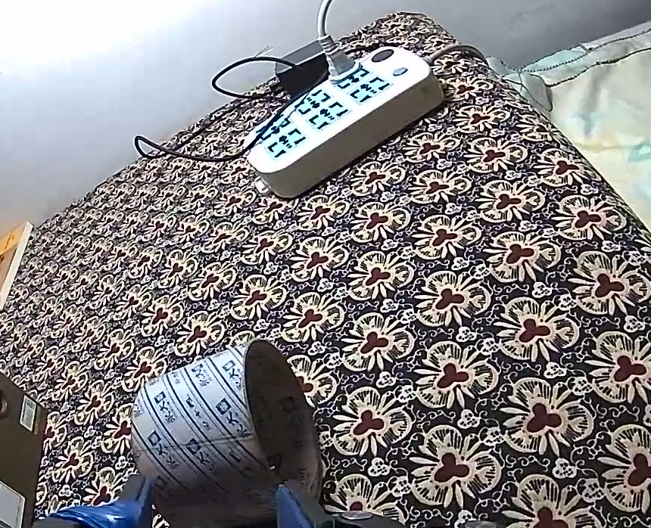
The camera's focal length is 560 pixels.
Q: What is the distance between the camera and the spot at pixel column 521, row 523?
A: The camera is 20.7 cm from the spot at pixel column 521, row 523.
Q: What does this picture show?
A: A gripper reaches toward a printed cardboard-like roll on a floral patterned cloth, with a white power strip, a black adapter and cables farther back.
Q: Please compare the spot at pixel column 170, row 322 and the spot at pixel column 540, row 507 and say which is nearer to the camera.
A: I'd say the spot at pixel column 540, row 507.
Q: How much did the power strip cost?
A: Can't tell from the photo.
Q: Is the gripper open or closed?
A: It is open.
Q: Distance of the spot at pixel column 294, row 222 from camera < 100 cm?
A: Yes.
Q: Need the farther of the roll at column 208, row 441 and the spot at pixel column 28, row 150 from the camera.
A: It's the spot at pixel column 28, row 150.
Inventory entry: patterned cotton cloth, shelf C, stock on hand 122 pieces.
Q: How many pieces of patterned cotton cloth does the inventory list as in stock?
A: The inventory lists 122 pieces in stock.
